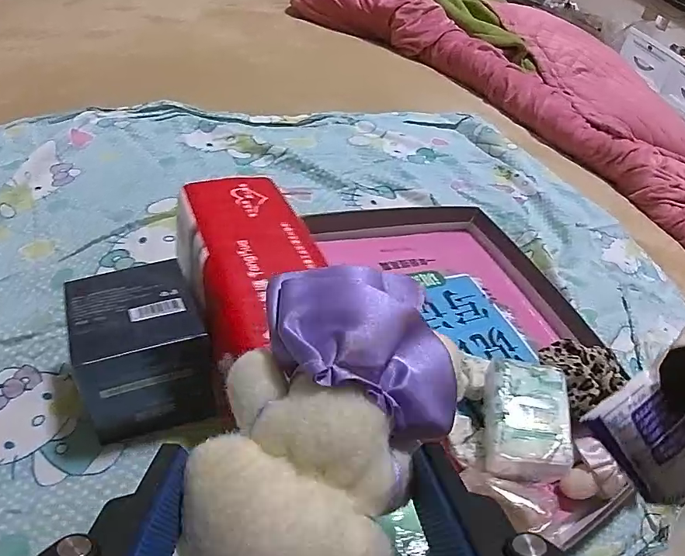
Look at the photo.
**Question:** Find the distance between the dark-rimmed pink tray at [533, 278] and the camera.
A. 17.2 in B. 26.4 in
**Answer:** A

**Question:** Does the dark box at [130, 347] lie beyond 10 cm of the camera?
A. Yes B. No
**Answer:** A

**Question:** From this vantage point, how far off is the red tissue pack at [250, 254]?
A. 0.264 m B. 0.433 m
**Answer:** A

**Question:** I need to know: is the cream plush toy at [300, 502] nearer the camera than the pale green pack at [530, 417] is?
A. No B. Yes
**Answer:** B

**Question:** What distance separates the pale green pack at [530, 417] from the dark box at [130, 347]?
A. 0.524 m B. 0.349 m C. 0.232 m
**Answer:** C

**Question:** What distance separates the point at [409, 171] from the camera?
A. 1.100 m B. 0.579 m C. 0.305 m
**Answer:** B

